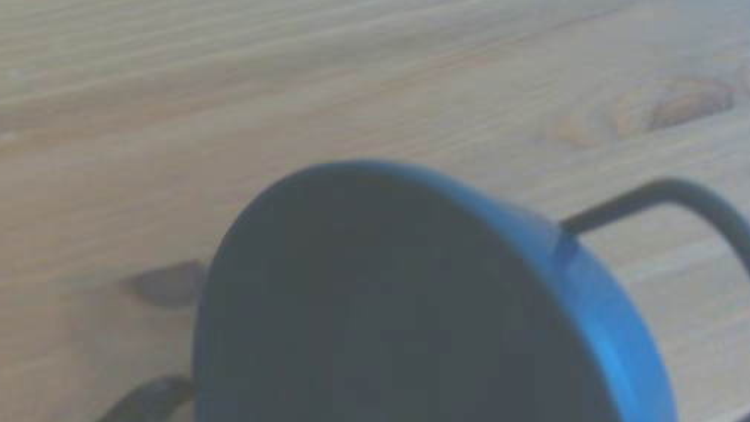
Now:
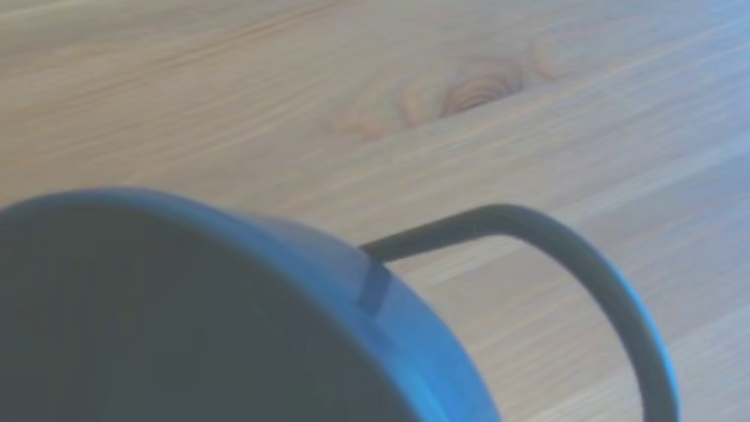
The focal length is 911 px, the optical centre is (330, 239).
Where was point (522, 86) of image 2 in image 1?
[730, 106]
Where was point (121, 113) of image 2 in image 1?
[364, 121]
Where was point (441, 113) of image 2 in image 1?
[648, 128]
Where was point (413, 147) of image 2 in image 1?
[619, 157]
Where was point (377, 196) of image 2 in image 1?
[583, 199]
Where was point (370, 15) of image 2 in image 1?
[586, 40]
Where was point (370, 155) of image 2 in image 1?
[578, 163]
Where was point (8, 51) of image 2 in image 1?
[280, 69]
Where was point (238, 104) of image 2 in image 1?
[462, 115]
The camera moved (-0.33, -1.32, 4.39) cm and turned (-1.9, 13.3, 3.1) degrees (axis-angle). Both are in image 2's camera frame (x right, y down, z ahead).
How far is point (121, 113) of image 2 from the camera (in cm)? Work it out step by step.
Same point in image 1: (364, 121)
Lens distortion: small
Without the rotation = (364, 121) rotated by (1.9, -13.3, -3.1) degrees = (142, 92)
Parallax in x = 142 - 121 = 21 px
Pixels from centre = 142 - 330 = -188 px
Depth = (focal length * move right - pixels from centre * move ahead) / parallax = (911 * (-0.33) - (-188) * 4.39) / 21 = (-300.63 - (-825.32)) / 21 = 524.69 / 21 = 25.0 cm
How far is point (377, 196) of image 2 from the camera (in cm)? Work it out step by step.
Same point in image 1: (583, 199)
Lens distortion: small
Without the rotation = (583, 199) rotated by (1.9, -13.3, -3.1) degrees = (362, 163)
Parallax in y = 163 - 196 = -33 px
Pixels from centre = 163 - 239 = -76 px
Depth = (focal length * move down - pixels from centre * move ahead) / parallax = (911 * (-1.32) - (-76) * 4.39) / (-33) = (-1202.52 - (-333.64)) / (-33) = -868.88 / (-33) = 26.3 cm
